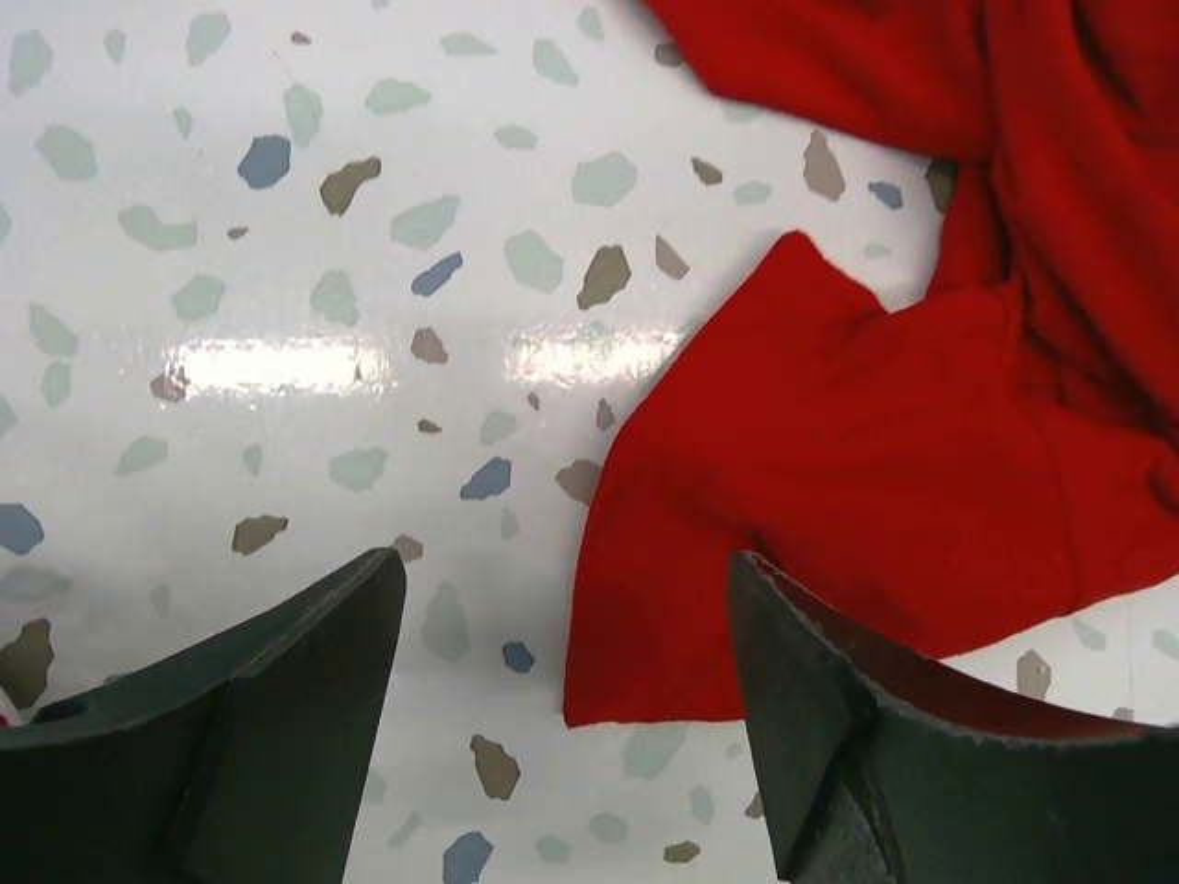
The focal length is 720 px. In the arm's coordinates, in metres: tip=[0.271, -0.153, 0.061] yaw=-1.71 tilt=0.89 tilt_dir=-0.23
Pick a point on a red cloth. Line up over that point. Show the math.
Red cloth: at (955, 465)
Where the gripper would land: (548, 544)
Offset right in the picture ≈ 0.109 m
Offset up in the picture ≈ 0.022 m
Picture right, in the arm's axes = (cos(yaw), sin(yaw)) = (cos(-1.71), sin(-1.71)) = (-0.139, -0.990)
Picture up, in the arm's axes = (-sin(yaw), cos(yaw)) = (0.990, -0.139)
Move = offset right · picture right + offset up · picture up = 0.109 · (-0.139, -0.990) + 0.022 · (0.990, -0.139) = (0.007, -0.111) m
Goal = tip + move = (0.271, -0.153) + (0.007, -0.111) = (0.278, -0.264) m
Length of the move = √(0.007² + (-0.111)²) = 0.111 m
Lined up to begin with (within 0.02 m)? 0.111 ≥ 0.02, so no
